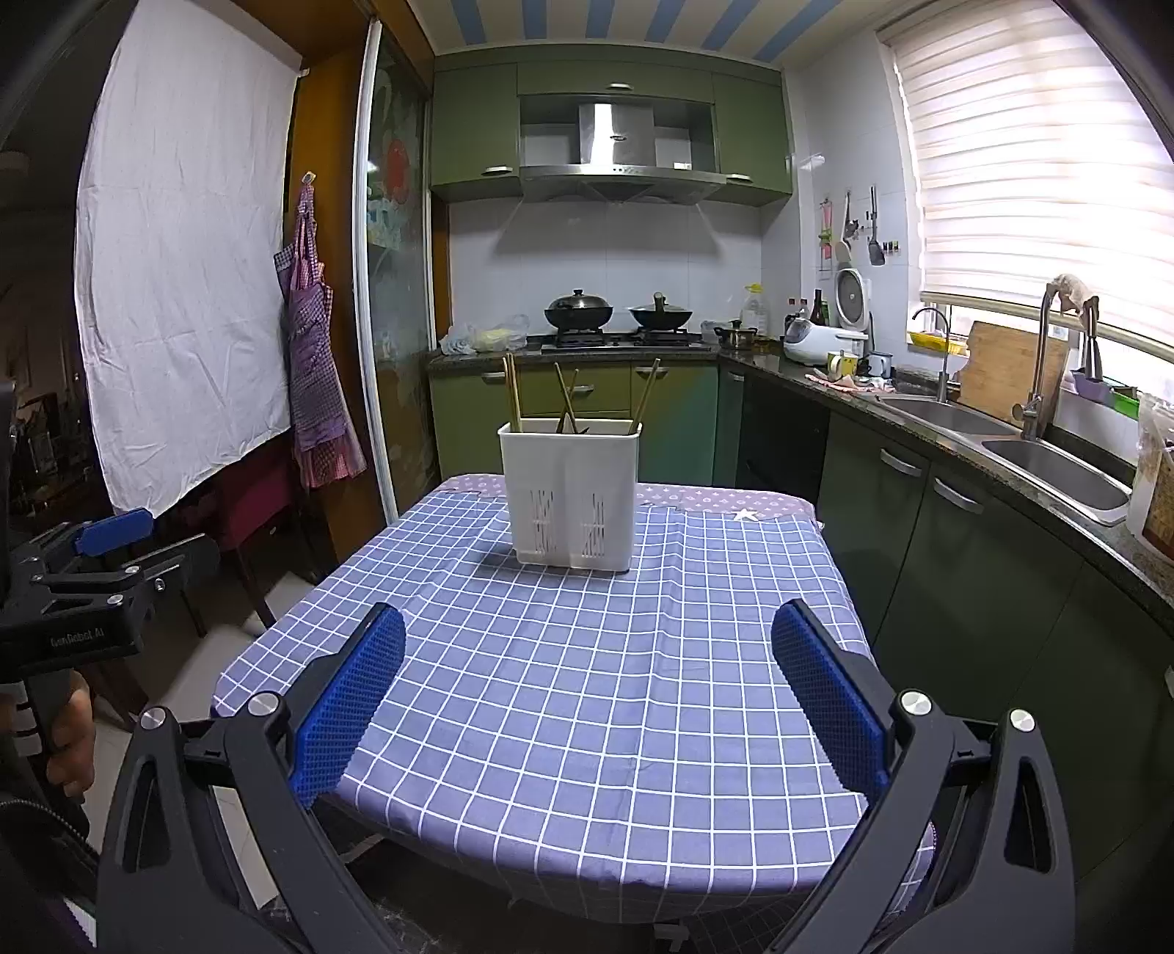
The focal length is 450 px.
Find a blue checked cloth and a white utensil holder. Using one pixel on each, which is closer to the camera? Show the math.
Blue checked cloth: pixel (605, 746), depth ≈ 28.8 cm
White utensil holder: pixel (569, 485), depth ≈ 46.9 cm
Comparison: 28.8 < 46.9
Closer to the camera: blue checked cloth
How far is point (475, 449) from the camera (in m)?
2.020
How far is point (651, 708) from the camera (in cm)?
32.0
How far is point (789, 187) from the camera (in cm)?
173.5
